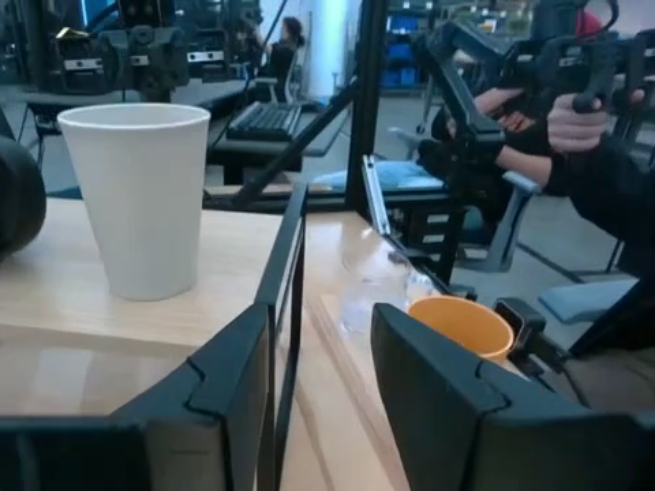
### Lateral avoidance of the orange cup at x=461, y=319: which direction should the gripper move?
left

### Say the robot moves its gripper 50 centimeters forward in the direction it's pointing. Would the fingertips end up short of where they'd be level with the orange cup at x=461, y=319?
no

